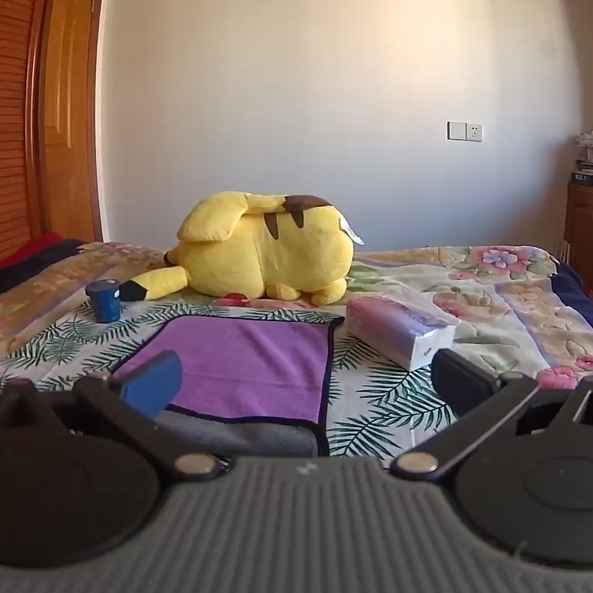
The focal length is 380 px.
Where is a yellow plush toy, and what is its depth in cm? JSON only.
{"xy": [256, 245], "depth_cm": 75.9}
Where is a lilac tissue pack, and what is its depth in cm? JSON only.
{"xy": [407, 329], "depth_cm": 47.1}
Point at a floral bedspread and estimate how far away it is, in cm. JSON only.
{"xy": [517, 326], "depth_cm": 60.7}
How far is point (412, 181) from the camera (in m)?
1.638
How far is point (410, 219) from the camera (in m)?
1.685
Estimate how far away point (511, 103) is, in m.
1.461
